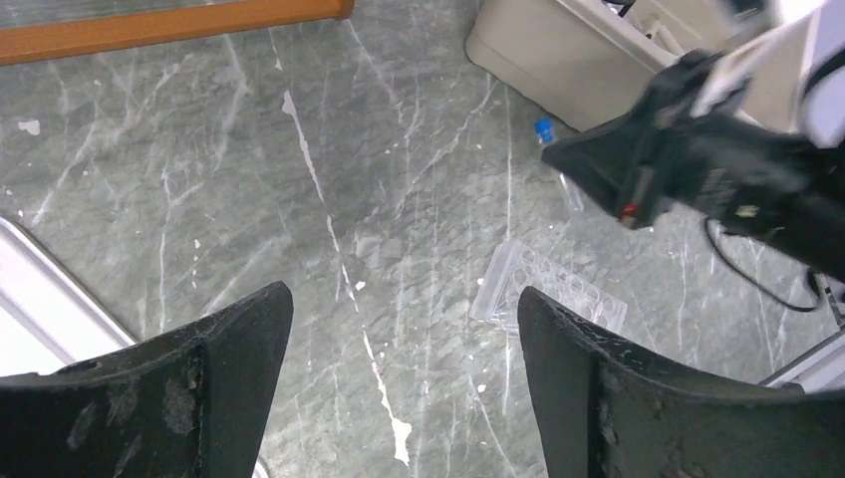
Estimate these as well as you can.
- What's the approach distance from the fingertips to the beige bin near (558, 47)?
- 26 cm.
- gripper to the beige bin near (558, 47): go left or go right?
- Right.
